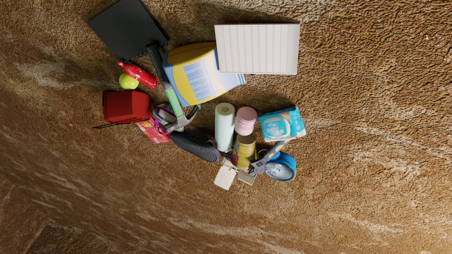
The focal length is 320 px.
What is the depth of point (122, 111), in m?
1.10
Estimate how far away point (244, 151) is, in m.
1.11
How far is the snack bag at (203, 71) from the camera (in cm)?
94.0
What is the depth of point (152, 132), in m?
1.33
